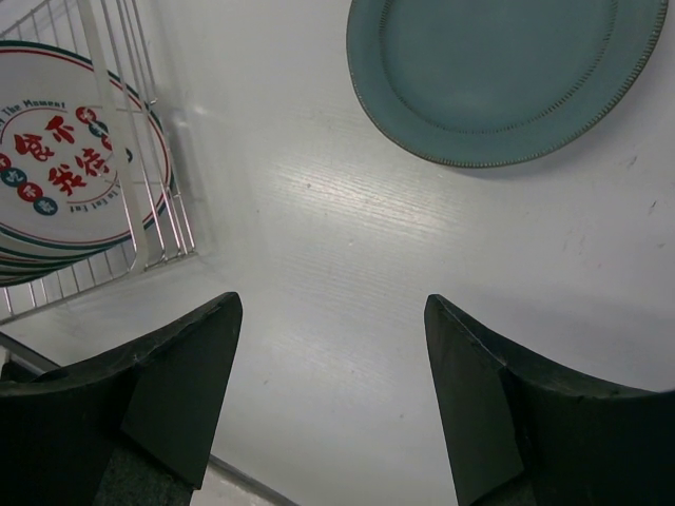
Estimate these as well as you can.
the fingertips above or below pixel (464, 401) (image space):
above
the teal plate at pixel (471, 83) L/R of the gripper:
right
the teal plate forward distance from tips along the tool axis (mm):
231
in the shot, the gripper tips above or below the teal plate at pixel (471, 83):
below
